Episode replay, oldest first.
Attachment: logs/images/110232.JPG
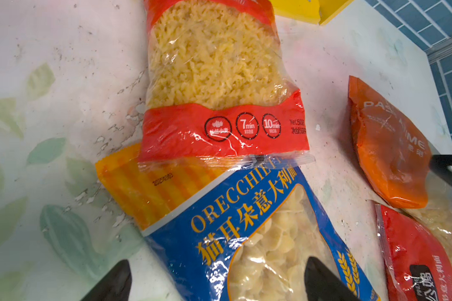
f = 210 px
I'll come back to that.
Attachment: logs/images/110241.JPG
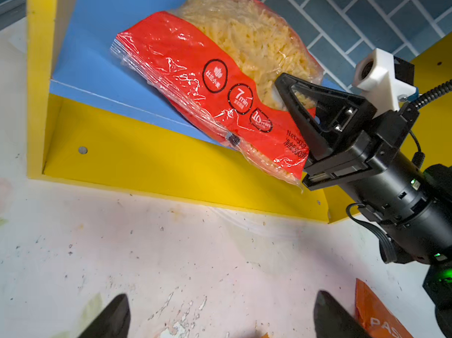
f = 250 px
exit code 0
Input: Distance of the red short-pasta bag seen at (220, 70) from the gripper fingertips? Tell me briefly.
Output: 15.4 centimeters from the fingertips.
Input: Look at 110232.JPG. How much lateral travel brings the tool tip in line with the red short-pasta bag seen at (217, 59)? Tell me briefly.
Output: Approximately 0.3 centimeters right.
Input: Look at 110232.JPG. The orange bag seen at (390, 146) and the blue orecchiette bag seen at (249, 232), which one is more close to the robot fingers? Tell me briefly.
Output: It's the blue orecchiette bag that's closer.
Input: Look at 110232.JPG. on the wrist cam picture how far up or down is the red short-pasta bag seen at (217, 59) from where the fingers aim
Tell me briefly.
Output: 6.4 centimeters up in the tool frame.
